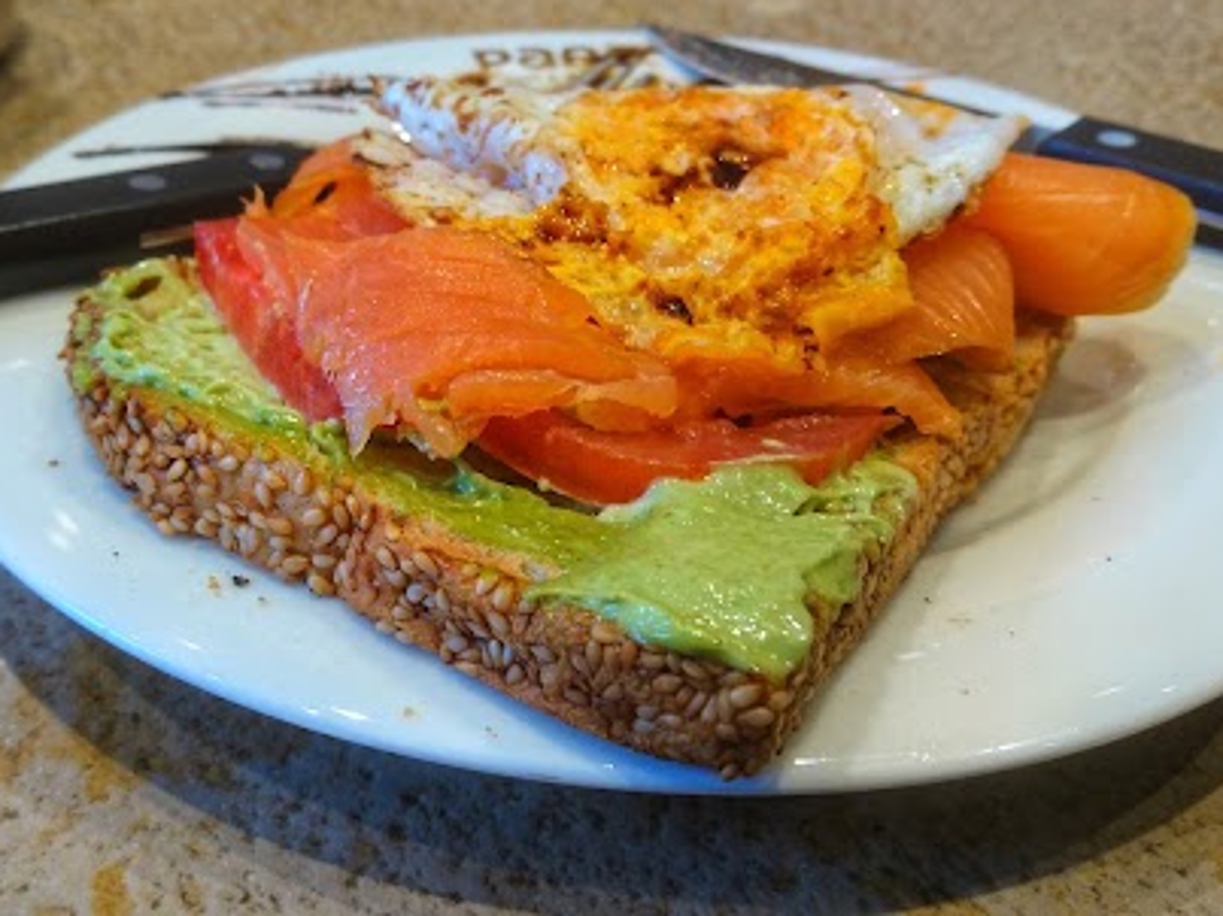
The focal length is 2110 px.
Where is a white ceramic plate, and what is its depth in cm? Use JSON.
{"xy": [975, 641], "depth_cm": 30.8}
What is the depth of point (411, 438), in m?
0.325
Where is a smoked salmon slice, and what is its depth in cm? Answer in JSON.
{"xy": [450, 335], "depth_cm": 32.7}
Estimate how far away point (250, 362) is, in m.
0.356
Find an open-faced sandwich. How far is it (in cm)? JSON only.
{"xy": [611, 380], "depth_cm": 32.5}
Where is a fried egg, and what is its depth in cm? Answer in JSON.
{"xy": [693, 195], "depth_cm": 36.2}
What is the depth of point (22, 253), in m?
0.385
